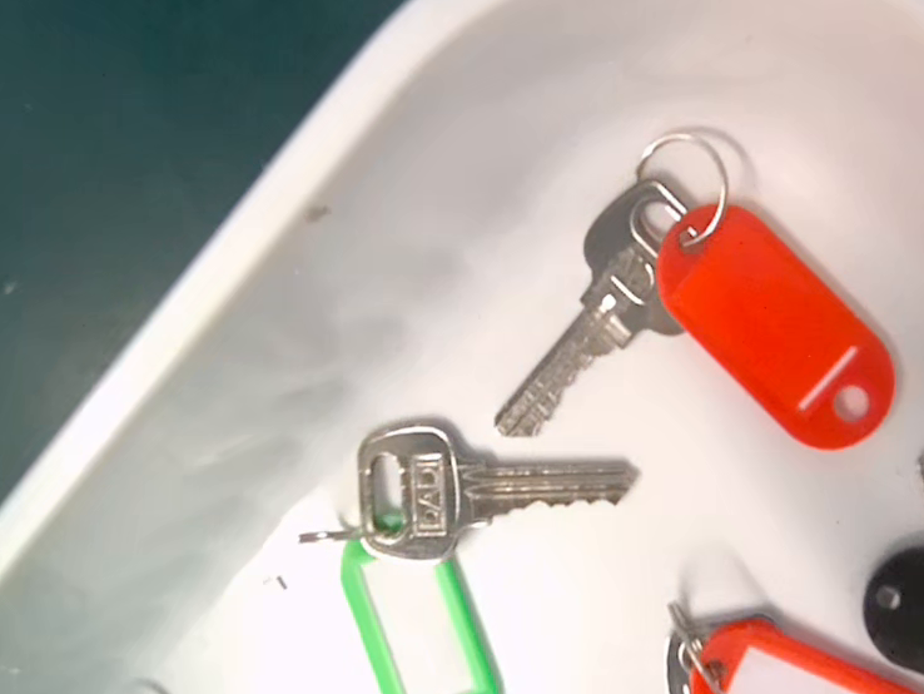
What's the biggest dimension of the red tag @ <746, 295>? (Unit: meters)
0.05 meters.
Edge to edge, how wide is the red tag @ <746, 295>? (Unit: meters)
0.02 meters.
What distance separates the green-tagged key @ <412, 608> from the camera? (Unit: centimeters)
17 centimeters.
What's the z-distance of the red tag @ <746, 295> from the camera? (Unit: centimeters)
15 centimeters.
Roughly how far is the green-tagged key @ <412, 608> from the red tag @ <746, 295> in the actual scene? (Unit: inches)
3 inches.
